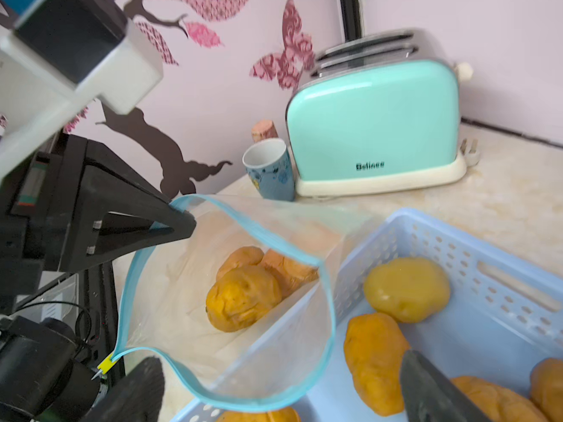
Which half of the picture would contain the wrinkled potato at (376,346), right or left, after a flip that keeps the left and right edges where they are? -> right
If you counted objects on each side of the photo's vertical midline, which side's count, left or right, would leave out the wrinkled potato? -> left
